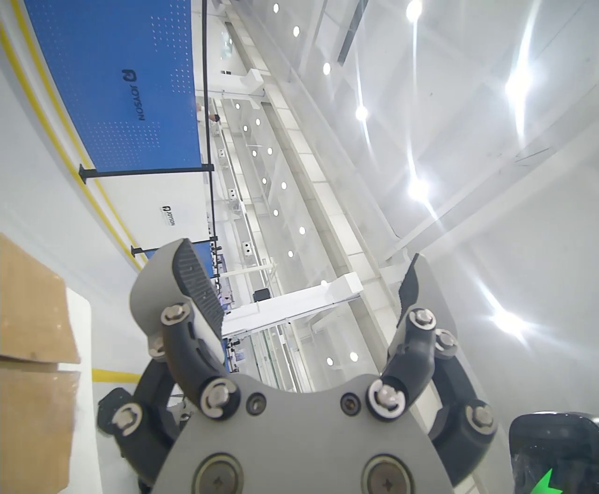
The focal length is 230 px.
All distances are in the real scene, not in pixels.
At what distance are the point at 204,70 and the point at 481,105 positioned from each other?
12.300 feet

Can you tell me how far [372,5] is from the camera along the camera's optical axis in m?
4.090

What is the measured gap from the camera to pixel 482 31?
9.298 feet

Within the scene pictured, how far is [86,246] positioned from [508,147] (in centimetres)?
513.2

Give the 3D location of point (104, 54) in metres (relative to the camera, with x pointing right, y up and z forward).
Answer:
(-1.291, 1.235, 1.290)

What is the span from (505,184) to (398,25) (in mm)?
3425

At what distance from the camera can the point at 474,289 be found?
374.0 centimetres

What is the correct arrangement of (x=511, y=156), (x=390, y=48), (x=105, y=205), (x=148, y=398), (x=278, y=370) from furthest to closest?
1. (x=278, y=370)
2. (x=390, y=48)
3. (x=511, y=156)
4. (x=105, y=205)
5. (x=148, y=398)

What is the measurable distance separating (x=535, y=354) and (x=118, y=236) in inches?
235.29

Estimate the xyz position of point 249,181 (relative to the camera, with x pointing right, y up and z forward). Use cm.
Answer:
(-195.5, 229.2, 780.1)

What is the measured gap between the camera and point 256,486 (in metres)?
0.047

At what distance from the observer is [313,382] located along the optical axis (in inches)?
250.94

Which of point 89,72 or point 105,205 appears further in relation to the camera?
point 105,205

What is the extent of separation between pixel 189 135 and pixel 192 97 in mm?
335

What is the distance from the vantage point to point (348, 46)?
4.738 metres

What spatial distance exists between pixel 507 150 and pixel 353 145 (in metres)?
3.049

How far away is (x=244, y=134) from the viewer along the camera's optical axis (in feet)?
26.315

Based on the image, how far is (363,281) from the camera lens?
5.263 metres

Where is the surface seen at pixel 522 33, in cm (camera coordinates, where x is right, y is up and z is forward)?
(284.2, 280.8, 246.5)

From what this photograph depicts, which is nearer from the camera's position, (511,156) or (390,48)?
(511,156)

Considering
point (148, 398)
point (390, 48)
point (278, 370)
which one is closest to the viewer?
point (148, 398)

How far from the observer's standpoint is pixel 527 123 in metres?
2.771

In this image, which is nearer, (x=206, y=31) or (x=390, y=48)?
(x=206, y=31)
